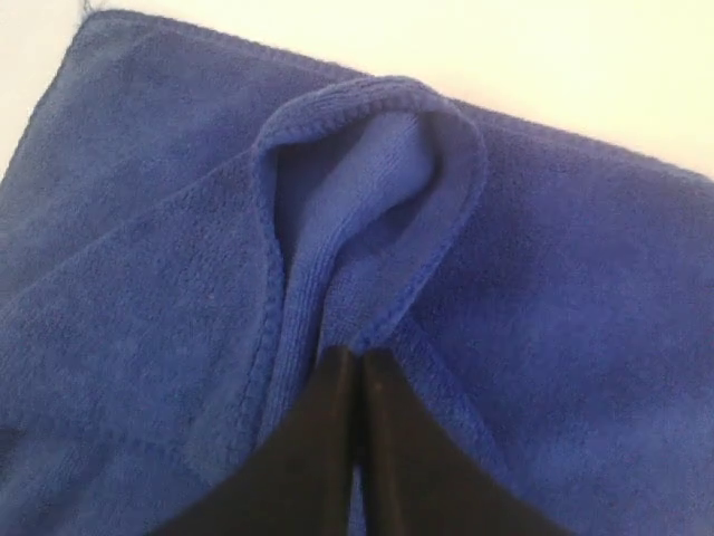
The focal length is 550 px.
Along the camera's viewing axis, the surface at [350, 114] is 171 millimetres out.
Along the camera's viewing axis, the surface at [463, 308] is 173 millimetres out.
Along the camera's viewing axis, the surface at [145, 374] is 183 millimetres out.
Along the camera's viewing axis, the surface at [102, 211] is 203 millimetres out.
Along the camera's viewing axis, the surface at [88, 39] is 233 millimetres out.
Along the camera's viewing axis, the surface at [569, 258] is 172 millimetres out.
